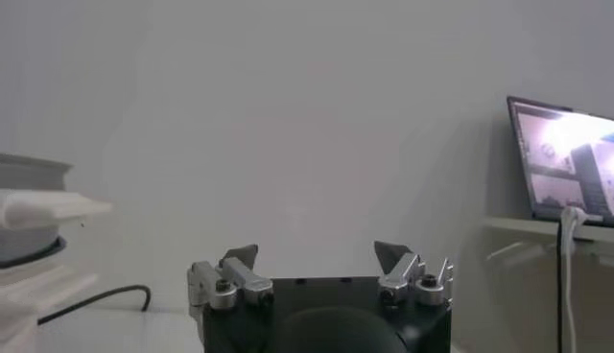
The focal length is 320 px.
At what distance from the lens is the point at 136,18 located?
0.549 metres

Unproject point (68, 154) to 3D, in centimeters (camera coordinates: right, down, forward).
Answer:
(-40.9, -4.3, 53.3)

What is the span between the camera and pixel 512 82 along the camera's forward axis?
2.321ft

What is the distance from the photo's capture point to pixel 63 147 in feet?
1.746

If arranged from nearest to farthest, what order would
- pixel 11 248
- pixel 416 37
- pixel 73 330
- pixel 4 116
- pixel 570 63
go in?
pixel 11 248
pixel 73 330
pixel 4 116
pixel 416 37
pixel 570 63

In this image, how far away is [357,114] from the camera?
0.638m

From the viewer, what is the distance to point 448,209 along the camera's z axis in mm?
685

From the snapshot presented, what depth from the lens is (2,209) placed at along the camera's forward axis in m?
0.196

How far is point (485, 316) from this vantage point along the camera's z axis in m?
0.688

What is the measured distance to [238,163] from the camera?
0.589 m

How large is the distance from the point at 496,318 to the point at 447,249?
0.191m

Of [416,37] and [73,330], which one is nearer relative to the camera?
[73,330]

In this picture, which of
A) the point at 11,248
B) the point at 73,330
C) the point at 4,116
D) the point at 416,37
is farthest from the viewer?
the point at 416,37

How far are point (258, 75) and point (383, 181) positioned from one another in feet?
1.057

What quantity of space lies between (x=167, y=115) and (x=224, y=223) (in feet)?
0.718

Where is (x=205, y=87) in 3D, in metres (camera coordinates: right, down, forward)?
(-0.190, -0.168, 0.576)

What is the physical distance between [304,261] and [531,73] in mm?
656

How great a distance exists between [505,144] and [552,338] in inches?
16.34

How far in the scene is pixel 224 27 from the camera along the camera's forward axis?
578mm

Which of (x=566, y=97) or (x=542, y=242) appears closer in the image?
(x=542, y=242)

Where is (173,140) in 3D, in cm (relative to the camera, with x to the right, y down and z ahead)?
(-24.5, -7.1, 56.6)

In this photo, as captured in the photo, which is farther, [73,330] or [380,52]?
[380,52]

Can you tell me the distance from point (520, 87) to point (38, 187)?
855mm
